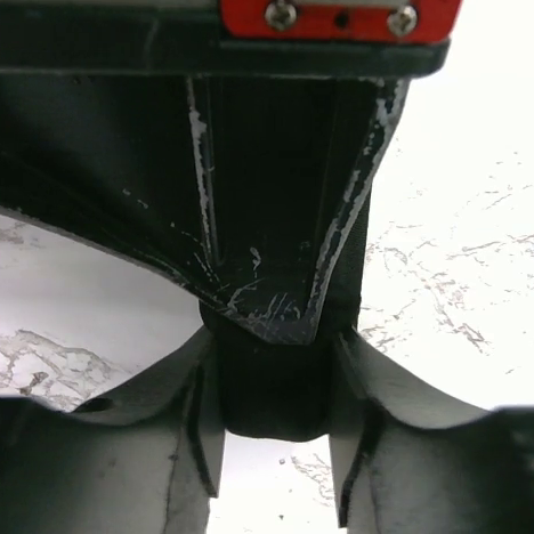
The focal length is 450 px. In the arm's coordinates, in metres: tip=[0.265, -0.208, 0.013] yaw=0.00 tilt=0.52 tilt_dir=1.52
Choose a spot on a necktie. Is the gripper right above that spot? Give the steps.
Necktie: at (270, 397)
Where the gripper would land: (276, 318)
Offset right in the image ≈ -0.002 m
Offset up in the image ≈ -0.010 m
Image right, in the arm's axes = (cos(yaw), sin(yaw)) = (cos(0.00), sin(0.00)) = (1.000, 0.000)
Image up, in the arm's axes = (-sin(yaw), cos(yaw)) = (0.000, 1.000)
Move = offset right * image right + offset up * image up = -0.002 * (1.000, 0.000) + (-0.010) * (0.000, 1.000) = (-0.002, -0.010) m
Target = tip + move = (0.265, -0.208) + (-0.002, -0.010) = (0.263, -0.218) m
Distance to move = sqrt((-0.002)^2 + (-0.010)^2) = 0.010 m
Lined up (within 0.02 m)? 0.010 < 0.02, so yes
